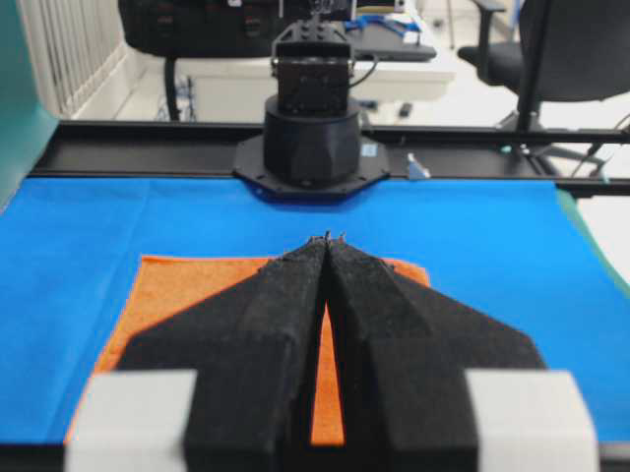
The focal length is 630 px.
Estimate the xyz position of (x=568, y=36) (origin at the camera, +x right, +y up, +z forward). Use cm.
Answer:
(73.1, 54.0, 172.0)

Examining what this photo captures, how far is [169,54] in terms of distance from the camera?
1.426 metres

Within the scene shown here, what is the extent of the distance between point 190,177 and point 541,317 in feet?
1.526

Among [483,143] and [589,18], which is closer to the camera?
[483,143]

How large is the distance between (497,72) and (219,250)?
161.8 centimetres

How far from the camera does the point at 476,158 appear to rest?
886 millimetres

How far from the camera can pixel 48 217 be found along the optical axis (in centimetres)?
73.8

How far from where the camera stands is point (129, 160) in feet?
2.868

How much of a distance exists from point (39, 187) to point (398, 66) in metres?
0.874

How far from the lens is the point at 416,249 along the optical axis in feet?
2.231

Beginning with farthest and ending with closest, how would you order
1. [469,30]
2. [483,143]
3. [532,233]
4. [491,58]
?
[469,30], [491,58], [483,143], [532,233]

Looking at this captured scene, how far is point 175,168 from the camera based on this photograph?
33.56 inches

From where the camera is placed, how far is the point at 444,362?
7.5 cm

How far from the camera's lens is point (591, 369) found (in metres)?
0.524

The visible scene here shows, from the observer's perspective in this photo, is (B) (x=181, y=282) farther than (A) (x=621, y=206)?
No

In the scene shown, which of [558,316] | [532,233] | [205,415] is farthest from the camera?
[532,233]

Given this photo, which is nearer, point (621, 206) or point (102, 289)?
point (102, 289)

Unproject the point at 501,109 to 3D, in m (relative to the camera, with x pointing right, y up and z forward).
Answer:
(0.800, 0.496, 2.532)

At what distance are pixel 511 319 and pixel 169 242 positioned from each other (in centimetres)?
36.5

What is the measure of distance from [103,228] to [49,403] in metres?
0.267

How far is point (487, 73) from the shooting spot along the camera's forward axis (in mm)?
2057

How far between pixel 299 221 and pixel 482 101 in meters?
2.042

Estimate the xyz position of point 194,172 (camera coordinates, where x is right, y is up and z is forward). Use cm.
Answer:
(-14.5, 7.9, 83.3)
